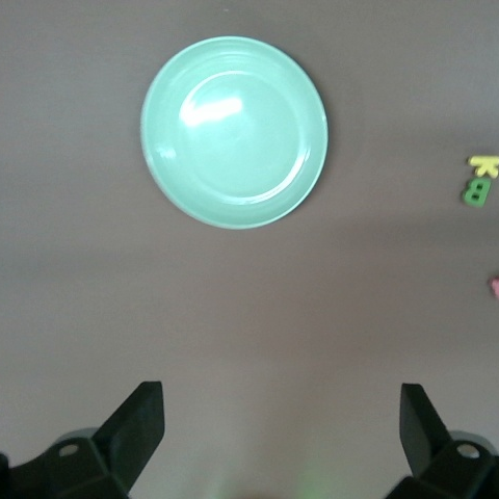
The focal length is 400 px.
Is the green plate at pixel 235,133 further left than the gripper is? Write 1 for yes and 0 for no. 1
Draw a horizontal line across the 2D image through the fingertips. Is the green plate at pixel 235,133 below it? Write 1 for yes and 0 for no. 0
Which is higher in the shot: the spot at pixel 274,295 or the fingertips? the spot at pixel 274,295
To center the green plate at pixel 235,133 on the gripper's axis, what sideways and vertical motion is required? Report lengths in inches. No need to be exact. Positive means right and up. -3, 7
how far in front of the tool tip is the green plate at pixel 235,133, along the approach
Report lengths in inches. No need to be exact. 12
